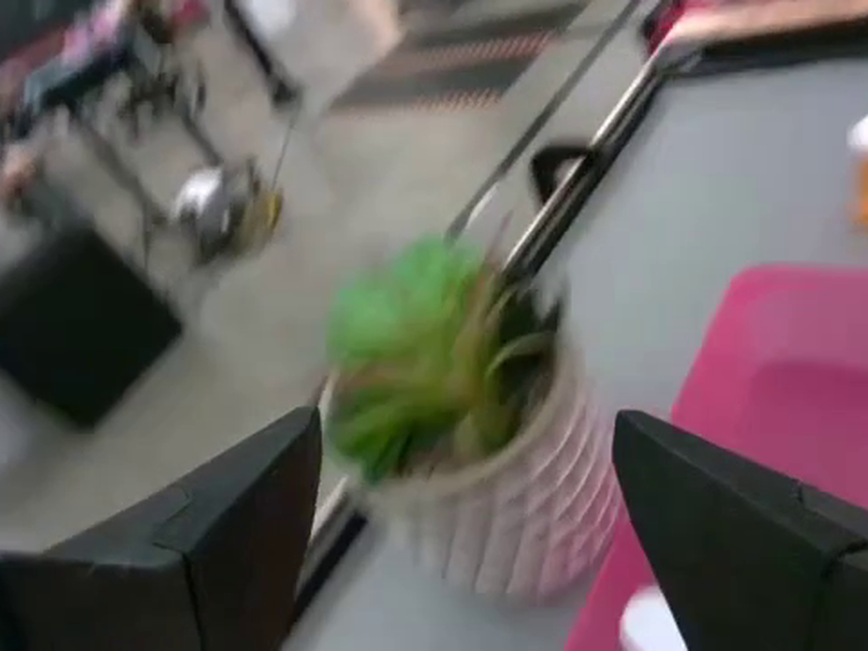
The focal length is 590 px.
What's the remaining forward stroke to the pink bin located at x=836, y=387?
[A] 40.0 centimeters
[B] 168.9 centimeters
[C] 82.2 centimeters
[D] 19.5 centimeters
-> D
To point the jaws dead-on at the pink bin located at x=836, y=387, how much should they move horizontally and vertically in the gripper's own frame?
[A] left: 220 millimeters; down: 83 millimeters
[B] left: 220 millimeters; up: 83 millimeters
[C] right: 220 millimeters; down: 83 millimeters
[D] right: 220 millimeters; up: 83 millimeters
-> C
